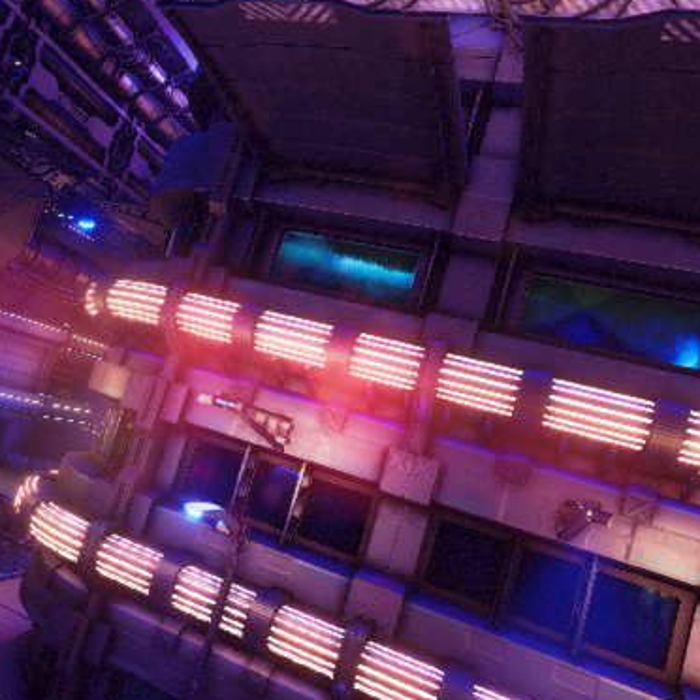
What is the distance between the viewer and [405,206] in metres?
11.4

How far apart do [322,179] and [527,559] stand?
788 cm

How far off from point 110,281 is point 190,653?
24.0ft

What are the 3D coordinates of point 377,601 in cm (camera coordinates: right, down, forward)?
(42, 415, 988)

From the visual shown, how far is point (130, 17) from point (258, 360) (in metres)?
14.6

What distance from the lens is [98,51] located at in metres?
17.9

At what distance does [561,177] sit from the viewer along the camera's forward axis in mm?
9967

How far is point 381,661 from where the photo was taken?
903 centimetres

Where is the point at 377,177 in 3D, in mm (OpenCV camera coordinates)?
(466, -3199, 11345)

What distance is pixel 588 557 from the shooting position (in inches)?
388

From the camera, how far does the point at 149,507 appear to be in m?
11.2

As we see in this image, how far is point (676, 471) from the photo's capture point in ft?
30.3

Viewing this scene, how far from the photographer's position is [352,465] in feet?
34.7

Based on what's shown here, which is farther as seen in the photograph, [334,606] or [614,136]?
[334,606]

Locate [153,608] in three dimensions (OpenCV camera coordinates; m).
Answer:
(-3.70, 4.83, 10.93)

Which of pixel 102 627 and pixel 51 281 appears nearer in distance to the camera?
pixel 102 627

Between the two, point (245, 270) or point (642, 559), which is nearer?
point (642, 559)

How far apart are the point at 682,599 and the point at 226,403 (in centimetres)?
756

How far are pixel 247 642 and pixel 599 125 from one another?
30.6 feet

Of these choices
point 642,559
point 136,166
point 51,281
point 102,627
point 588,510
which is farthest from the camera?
point 51,281

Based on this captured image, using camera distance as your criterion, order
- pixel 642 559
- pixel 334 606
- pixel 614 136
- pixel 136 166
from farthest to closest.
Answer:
1. pixel 136 166
2. pixel 334 606
3. pixel 642 559
4. pixel 614 136

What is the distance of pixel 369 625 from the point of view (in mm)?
9448

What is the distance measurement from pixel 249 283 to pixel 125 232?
40.5m
